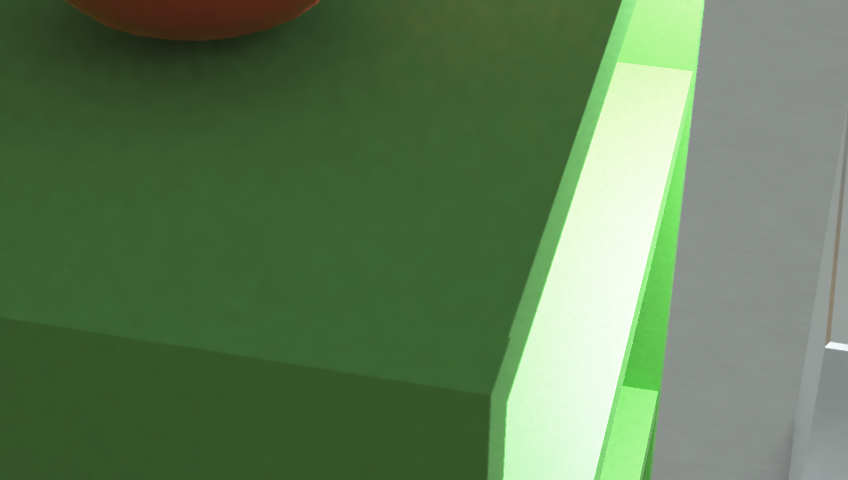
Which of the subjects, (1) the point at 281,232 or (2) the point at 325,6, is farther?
(2) the point at 325,6

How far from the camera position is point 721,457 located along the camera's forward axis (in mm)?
2237

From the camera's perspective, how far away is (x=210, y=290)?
27.9 centimetres

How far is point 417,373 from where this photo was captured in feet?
0.857

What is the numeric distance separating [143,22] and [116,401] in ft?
0.274

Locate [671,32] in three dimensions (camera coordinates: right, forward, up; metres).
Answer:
(0.093, 0.664, 0.078)

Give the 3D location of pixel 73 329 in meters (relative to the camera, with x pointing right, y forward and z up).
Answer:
(-0.053, 0.269, -0.014)

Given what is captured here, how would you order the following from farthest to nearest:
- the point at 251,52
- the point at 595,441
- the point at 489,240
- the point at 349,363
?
the point at 595,441, the point at 251,52, the point at 489,240, the point at 349,363

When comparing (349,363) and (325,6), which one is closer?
(349,363)

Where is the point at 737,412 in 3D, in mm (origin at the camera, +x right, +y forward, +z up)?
(410, 2313, -225)

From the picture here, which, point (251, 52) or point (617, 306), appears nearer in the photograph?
point (251, 52)

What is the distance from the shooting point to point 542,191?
30.5cm

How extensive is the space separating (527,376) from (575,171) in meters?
0.192

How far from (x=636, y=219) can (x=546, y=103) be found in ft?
0.844

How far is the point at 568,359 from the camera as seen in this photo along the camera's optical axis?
519mm

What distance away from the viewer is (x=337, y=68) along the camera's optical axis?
1.120 feet

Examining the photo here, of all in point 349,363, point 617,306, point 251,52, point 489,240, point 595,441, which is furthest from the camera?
point 617,306

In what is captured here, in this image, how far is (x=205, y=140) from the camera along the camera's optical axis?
31.8cm

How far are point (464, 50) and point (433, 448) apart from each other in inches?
4.26

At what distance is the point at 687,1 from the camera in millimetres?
656

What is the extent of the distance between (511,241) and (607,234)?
28.7 cm

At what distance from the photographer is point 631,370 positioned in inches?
29.64

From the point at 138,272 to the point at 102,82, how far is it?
65mm
